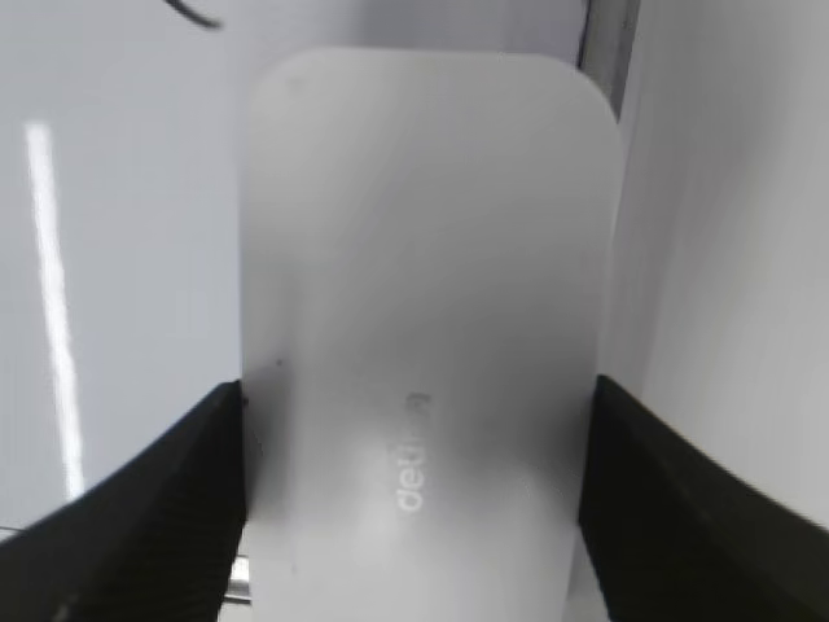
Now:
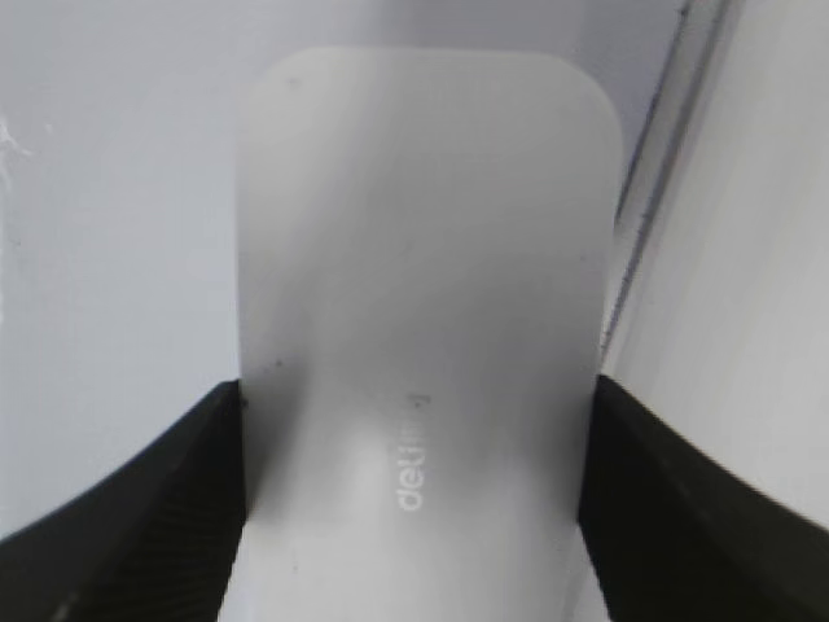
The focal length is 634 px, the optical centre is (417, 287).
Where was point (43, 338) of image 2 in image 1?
out of view
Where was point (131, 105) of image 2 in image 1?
out of view
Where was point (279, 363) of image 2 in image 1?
moved
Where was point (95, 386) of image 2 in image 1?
[3, 214]
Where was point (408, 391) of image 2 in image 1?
moved
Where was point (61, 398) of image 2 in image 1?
out of view
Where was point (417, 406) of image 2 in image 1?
moved
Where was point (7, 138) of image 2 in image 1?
out of view
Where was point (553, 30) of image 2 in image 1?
out of view
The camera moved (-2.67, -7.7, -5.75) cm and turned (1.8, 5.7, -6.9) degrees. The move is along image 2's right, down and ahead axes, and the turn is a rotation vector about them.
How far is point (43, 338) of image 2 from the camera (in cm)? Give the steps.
Same point in image 1: out of view, so can't triangulate
Estimated depth ≈ 25.7 cm
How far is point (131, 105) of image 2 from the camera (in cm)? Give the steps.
Same point in image 1: out of view, so can't triangulate
Estimated depth ≈ 23.4 cm
